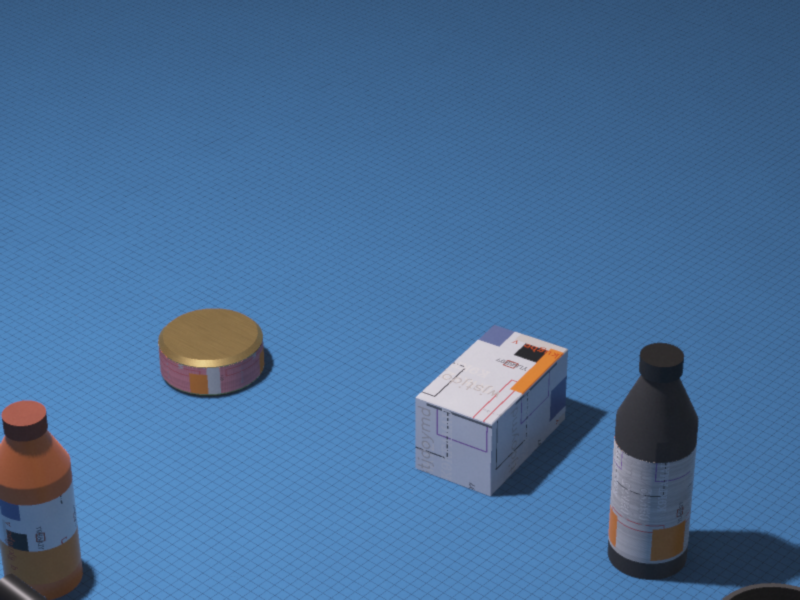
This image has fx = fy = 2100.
closer to camera (the surface at column 106, row 70 vs the can located at column 211, row 352): The can located at column 211, row 352
estimated depth of the box located at column 491, row 409: 5.1 feet
nearest to cam (the surface at column 132, row 226|the surface at column 3, row 491): The surface at column 3, row 491
the surface at column 516, row 99 vs the bottle located at column 37, row 504 closest: The bottle located at column 37, row 504
the surface at column 50, row 517 depth: 4.7 feet
the surface at column 613, row 522 depth estimate: 4.9 feet
the surface at column 677, row 265 depth value: 6.1 feet
